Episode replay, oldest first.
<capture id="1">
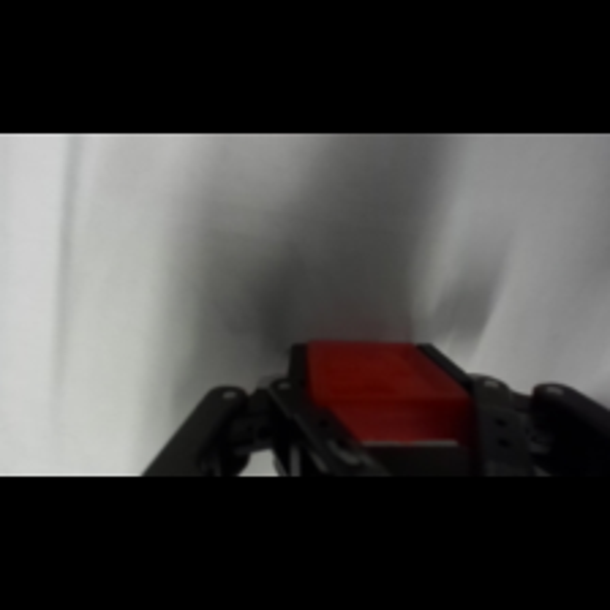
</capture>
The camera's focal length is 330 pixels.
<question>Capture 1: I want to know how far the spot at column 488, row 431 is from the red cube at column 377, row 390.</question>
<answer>3.3 cm</answer>
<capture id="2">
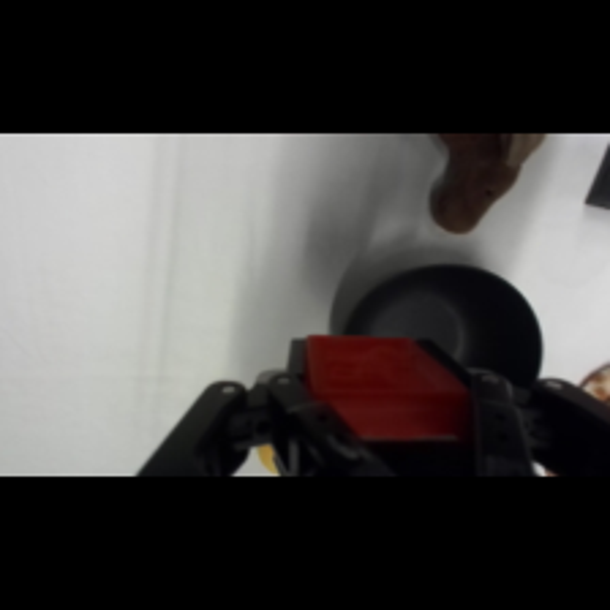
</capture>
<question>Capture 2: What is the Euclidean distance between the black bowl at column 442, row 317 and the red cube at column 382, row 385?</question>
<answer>23.8 cm</answer>
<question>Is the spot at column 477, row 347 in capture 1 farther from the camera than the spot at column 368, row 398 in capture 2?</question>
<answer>yes</answer>
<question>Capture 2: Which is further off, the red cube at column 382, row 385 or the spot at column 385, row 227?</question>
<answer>the spot at column 385, row 227</answer>
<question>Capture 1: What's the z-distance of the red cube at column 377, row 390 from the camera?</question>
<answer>10.7 cm</answer>
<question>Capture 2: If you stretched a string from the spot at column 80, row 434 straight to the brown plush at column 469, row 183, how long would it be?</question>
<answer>46.3 cm</answer>
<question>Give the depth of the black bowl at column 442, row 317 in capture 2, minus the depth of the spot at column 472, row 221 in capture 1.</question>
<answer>17.2 cm</answer>
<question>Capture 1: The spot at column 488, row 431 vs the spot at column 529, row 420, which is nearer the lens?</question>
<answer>the spot at column 488, row 431</answer>
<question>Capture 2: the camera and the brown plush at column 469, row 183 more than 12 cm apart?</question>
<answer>yes</answer>
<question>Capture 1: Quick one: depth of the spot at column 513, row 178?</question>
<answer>14.6 cm</answer>
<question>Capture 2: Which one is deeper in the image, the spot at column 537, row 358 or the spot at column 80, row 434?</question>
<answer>the spot at column 80, row 434</answer>
